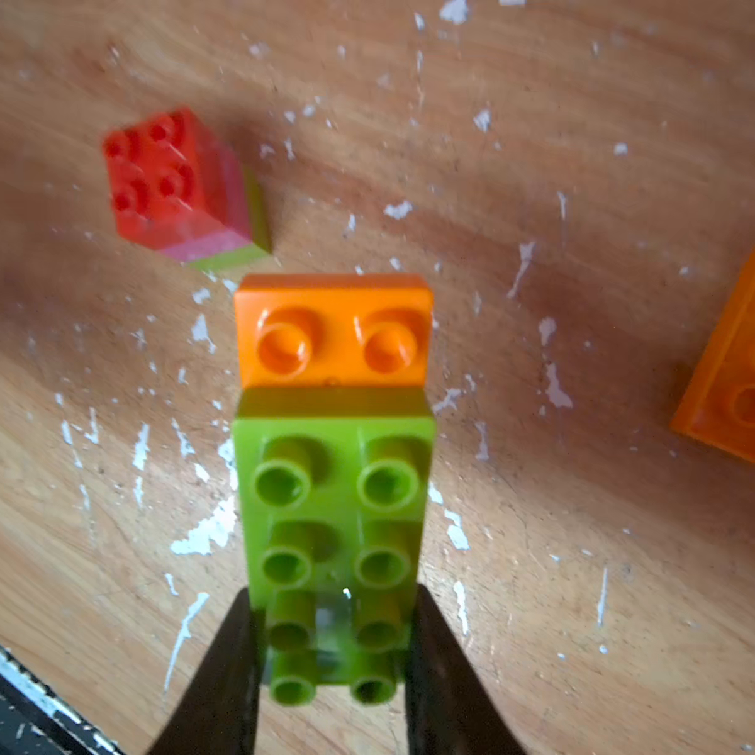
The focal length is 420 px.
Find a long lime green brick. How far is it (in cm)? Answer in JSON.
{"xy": [335, 449], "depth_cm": 7.0}
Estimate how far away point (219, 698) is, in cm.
6.5
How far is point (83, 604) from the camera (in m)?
0.21
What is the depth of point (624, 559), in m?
0.16
